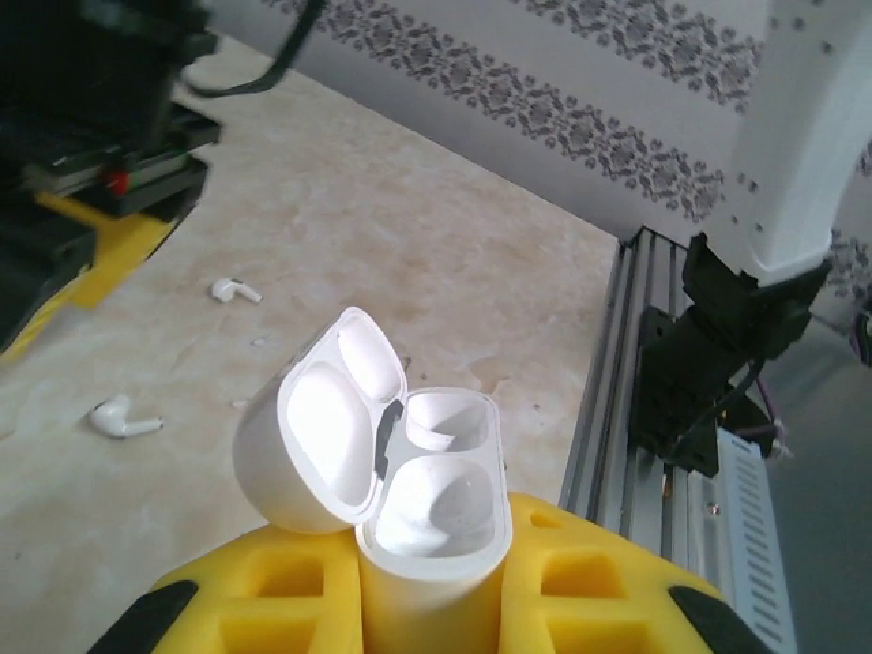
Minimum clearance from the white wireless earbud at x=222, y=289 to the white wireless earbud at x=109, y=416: 94 millimetres
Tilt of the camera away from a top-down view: 52 deg
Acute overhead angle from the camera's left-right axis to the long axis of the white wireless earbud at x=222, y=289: 17 deg
